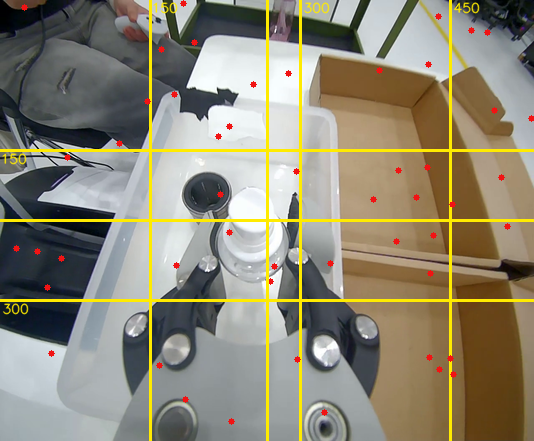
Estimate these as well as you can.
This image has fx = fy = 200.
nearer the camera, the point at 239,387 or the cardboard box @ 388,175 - the point at 239,387
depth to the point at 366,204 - 0.293m
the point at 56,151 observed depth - 0.580m
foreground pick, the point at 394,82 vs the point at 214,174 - the point at 214,174
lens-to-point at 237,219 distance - 0.080m
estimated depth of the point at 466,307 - 0.235m
